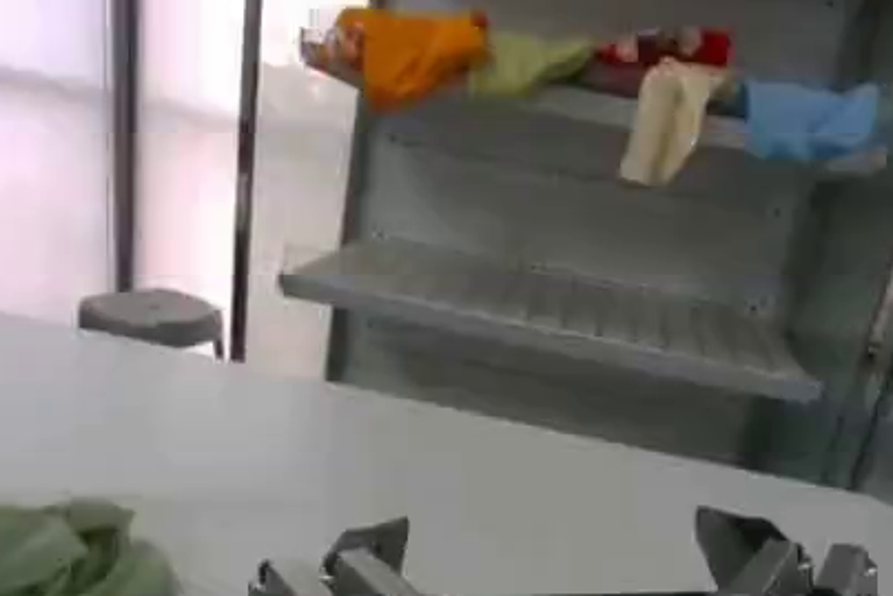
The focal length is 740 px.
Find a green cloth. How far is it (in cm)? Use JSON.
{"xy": [528, 60], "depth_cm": 103.1}
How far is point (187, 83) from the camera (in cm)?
172.6
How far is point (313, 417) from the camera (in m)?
0.600
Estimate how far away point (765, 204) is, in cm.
142.3
